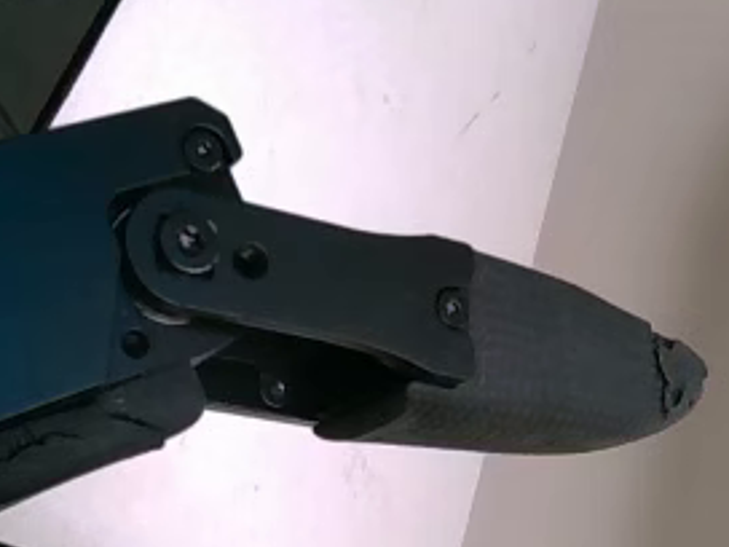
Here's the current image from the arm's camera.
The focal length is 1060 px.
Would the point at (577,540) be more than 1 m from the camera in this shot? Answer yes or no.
No.
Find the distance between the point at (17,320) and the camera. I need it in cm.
Approximately 8.2 cm.
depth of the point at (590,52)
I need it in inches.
About 37.3 in.
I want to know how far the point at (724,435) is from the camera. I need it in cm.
I'd estimate 77.3 cm.
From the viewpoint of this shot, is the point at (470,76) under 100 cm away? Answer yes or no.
Yes.
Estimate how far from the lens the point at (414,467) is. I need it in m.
Roughly 0.637 m from the viewpoint.
